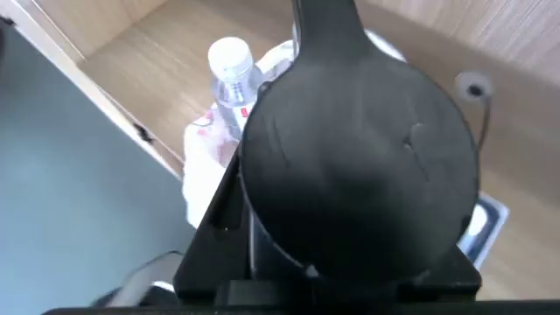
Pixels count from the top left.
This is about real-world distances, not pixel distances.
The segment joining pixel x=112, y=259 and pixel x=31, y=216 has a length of 40.5 cm.
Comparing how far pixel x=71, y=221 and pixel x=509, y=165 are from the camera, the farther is pixel x=71, y=221.
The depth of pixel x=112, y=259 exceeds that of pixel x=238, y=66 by 78.0 cm.
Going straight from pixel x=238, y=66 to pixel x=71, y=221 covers 119.8 cm.
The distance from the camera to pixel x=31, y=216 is 112.8 cm.
